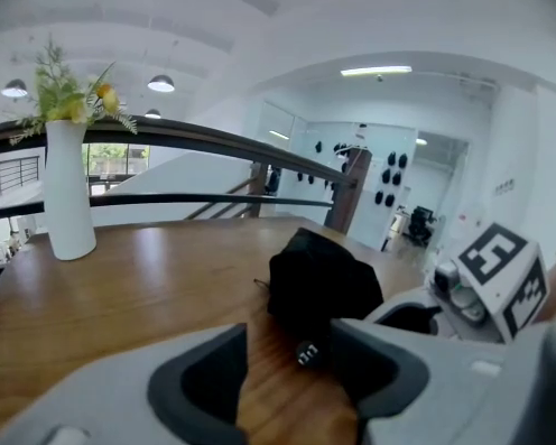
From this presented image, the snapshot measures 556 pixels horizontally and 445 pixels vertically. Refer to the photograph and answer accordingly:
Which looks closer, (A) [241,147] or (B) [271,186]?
(A) [241,147]

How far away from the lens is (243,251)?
15.08 inches

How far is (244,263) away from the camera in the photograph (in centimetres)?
33.2

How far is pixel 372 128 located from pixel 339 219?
8.874ft

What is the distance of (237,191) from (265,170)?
1.610ft

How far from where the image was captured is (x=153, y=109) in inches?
156.03

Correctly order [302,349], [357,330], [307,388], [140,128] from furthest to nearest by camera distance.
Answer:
1. [140,128]
2. [302,349]
3. [307,388]
4. [357,330]

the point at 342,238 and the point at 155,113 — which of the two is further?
the point at 155,113

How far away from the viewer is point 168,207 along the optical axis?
1.69 meters

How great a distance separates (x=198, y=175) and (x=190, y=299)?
2.02m

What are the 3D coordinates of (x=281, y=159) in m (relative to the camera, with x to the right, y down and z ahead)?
(0.017, -0.280, 0.739)

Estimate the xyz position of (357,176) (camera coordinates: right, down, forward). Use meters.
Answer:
(0.655, -0.394, 1.326)

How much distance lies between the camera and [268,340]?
17.4cm

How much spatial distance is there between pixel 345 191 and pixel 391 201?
2069mm

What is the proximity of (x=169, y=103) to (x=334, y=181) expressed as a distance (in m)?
5.71

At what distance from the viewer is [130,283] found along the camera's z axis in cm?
20.5

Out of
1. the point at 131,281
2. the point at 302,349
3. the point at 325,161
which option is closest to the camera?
the point at 302,349

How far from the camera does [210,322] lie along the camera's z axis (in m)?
0.18

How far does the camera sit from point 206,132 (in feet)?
1.64

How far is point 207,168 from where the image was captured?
198.6 cm

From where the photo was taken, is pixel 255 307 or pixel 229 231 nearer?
pixel 255 307

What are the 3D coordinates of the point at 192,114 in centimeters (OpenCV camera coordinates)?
(-243.6, -311.5, 421.3)

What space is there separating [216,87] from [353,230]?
4.53 m
